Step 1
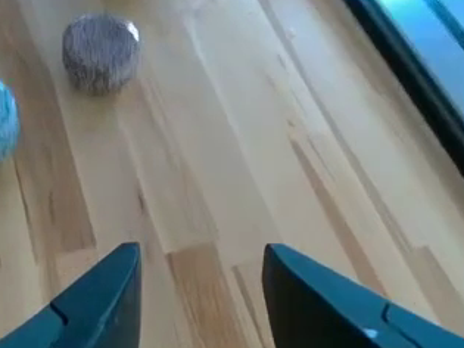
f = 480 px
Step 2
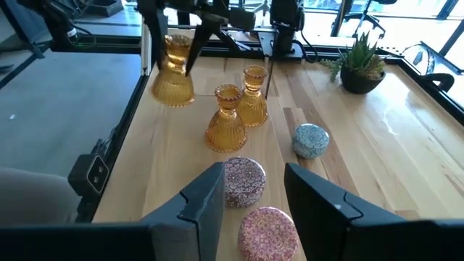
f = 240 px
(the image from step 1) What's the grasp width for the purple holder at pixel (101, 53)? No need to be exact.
61 millimetres
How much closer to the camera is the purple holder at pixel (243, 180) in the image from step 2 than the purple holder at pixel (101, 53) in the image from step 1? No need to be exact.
89 millimetres
